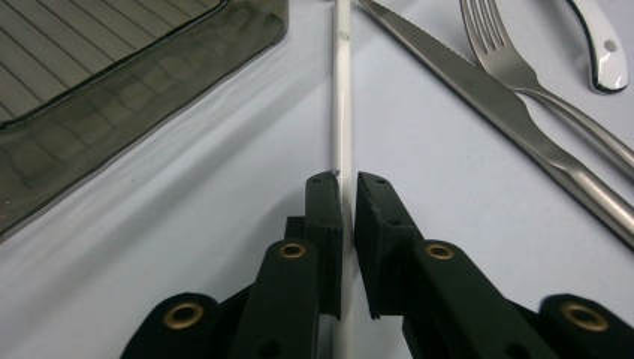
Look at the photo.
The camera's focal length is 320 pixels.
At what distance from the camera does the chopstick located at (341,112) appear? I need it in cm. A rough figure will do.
13cm

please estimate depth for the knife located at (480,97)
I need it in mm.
140mm

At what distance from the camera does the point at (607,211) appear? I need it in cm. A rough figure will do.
12cm

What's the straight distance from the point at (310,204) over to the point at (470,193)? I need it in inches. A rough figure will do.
3in

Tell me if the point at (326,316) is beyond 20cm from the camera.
No

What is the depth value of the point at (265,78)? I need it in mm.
143mm

